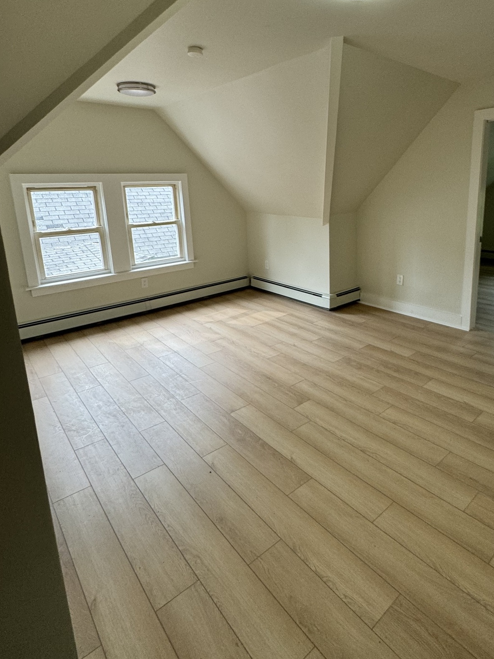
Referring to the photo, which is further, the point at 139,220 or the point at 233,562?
the point at 139,220

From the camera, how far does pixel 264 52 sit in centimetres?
227

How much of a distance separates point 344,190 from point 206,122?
63.8 inches

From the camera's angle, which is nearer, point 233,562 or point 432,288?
point 233,562

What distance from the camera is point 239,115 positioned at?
3.23 metres

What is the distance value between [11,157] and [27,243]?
818 millimetres

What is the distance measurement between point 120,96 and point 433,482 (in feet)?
13.2

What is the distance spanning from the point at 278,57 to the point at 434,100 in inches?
63.5

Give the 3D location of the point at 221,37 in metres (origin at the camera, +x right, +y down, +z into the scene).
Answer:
(-0.16, -1.84, 2.08)

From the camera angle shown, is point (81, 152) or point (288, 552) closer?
point (288, 552)

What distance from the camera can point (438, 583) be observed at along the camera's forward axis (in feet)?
4.94

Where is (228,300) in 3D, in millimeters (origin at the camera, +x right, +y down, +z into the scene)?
(-225, -452, 5147)

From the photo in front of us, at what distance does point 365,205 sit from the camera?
4.10 m

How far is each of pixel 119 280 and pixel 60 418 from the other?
205cm

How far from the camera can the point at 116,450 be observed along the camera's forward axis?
96.2 inches

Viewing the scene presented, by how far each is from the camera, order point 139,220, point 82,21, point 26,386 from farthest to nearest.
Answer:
point 139,220 → point 82,21 → point 26,386

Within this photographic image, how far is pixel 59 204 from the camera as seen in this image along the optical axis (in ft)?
12.9

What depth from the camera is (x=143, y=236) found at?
4.55m

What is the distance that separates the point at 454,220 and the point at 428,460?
94.2 inches

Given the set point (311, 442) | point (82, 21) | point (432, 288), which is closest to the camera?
point (82, 21)

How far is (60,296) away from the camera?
4190 millimetres

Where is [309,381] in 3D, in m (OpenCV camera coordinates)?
(0.51, 0.37, 2.94)

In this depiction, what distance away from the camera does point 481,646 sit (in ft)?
4.32
